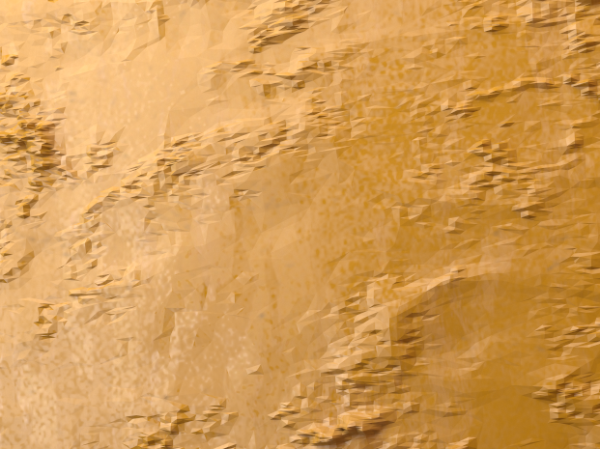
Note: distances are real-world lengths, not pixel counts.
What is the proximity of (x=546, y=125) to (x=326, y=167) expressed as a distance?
0.27 metres

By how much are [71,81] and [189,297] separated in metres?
0.32

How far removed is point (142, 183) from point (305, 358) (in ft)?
0.99

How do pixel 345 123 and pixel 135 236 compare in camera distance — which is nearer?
pixel 345 123

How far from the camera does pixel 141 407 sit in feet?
3.64

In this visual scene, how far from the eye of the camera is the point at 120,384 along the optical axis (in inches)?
44.4

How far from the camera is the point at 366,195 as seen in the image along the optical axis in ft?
3.38

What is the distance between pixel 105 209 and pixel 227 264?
0.57 ft

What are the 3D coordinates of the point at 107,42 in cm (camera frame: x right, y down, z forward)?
(-23, -22, 119)

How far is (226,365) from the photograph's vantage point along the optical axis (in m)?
1.08

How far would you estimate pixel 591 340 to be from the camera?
0.90m

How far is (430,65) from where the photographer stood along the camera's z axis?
1019 mm

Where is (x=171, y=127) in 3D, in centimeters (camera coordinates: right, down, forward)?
(-15, -12, 114)

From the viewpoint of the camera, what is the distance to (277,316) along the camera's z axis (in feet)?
3.47

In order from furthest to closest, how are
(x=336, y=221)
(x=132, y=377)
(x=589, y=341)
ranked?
(x=132, y=377) → (x=336, y=221) → (x=589, y=341)

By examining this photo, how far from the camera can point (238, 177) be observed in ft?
3.60

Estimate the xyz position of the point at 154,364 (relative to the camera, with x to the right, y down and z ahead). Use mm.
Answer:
(-170, 175, 1113)

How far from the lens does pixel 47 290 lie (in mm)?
1179

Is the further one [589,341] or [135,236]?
[135,236]

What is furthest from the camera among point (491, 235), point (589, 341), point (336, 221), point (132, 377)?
point (132, 377)

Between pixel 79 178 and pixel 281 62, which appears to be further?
pixel 79 178

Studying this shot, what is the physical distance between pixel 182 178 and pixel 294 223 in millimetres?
154

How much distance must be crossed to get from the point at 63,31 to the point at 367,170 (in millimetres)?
437
